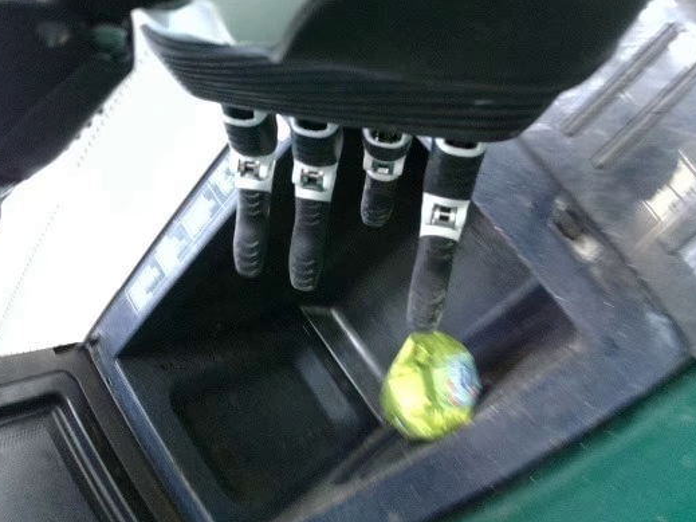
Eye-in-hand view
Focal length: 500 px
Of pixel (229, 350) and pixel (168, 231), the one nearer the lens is pixel (168, 231).
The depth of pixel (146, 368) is 37.1 cm.
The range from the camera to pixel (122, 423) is 34.4 cm.
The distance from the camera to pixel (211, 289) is 36.8 cm.
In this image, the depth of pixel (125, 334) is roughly 34.8 cm.
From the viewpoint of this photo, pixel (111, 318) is 35.3 cm away.
